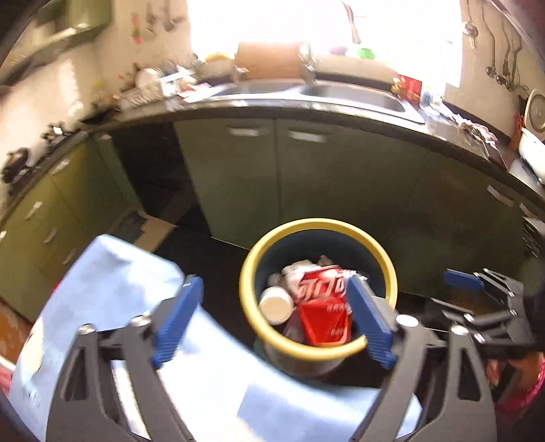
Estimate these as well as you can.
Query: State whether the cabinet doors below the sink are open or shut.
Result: They are shut.
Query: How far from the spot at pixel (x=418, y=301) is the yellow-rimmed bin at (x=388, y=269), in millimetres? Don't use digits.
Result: eight hundred sixteen millimetres
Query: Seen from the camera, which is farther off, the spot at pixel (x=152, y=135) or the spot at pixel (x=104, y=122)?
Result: the spot at pixel (x=104, y=122)
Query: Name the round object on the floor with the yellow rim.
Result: It is a bin with rubbish in it.
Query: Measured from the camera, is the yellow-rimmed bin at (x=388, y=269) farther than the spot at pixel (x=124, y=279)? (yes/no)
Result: yes
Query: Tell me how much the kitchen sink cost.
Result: Can't tell from the photo.
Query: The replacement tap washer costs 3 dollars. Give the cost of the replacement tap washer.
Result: The replacement tap washer costs 3 dollars.
